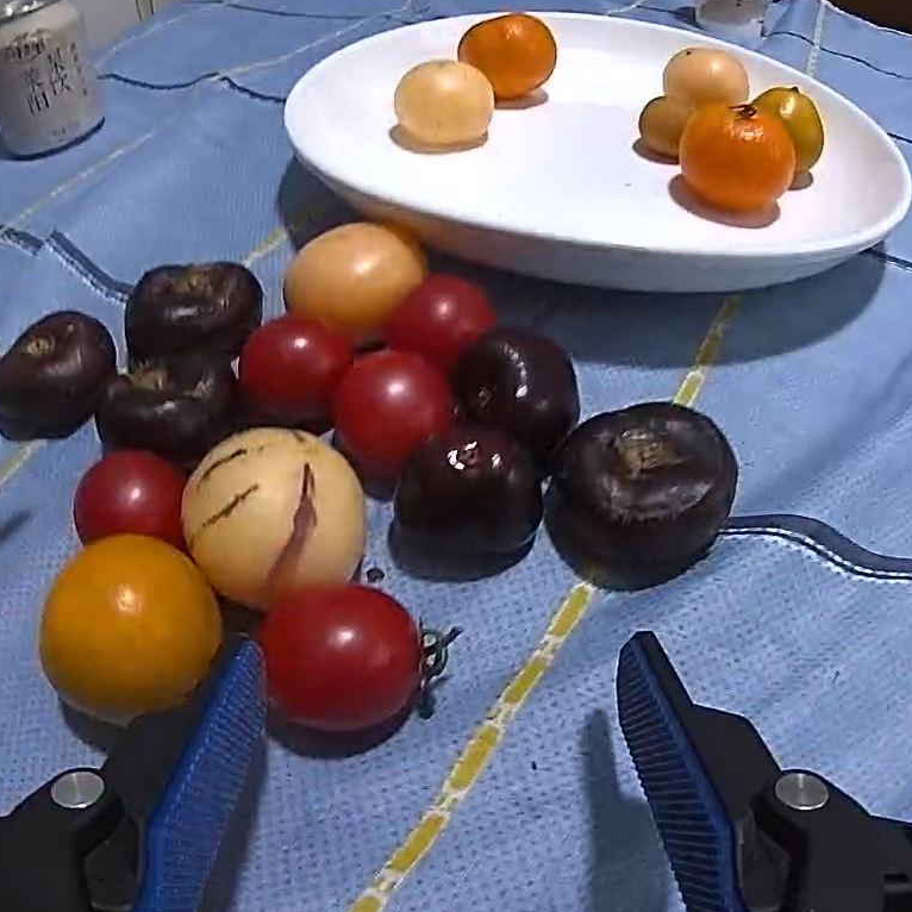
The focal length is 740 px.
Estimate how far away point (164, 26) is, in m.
0.485
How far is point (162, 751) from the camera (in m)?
0.084
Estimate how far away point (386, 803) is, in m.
0.128
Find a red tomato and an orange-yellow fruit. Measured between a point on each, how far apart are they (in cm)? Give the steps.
Red tomato: pixel (341, 655), depth: about 12.6 cm
Orange-yellow fruit: pixel (131, 624), depth: about 12.2 cm
Gap in the image plane: about 3.8 cm
Depth gap = 12.6 - 12.2 = 0.4 cm
Straight-line distance = sqrt(gap in the image plane^2 + depth gap^2) = sqrt(3.8^2 + 0.4^2) = 3.8 cm
